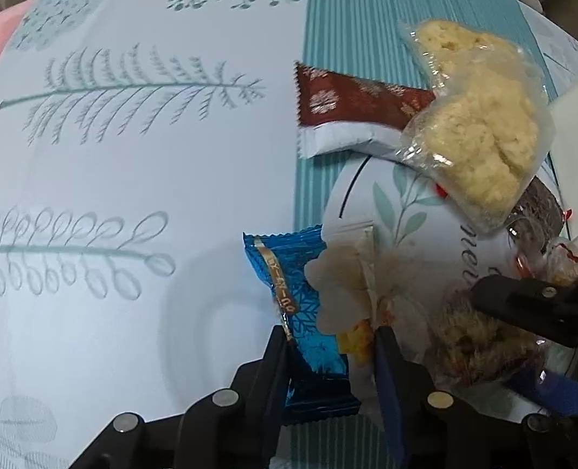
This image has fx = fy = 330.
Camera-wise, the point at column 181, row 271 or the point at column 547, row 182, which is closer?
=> The point at column 181, row 271.
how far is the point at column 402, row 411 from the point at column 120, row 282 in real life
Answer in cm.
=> About 11.5 centimetres.
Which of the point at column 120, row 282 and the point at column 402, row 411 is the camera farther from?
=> The point at column 120, row 282.
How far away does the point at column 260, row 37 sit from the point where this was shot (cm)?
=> About 16.2 centimetres.
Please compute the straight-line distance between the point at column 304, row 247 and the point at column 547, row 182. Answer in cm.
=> About 18.5 centimetres.
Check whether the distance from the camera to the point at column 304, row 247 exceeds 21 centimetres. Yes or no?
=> No.
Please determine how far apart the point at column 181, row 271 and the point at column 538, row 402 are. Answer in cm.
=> About 16.7 centimetres.
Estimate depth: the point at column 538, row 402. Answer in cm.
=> About 10.3 centimetres.
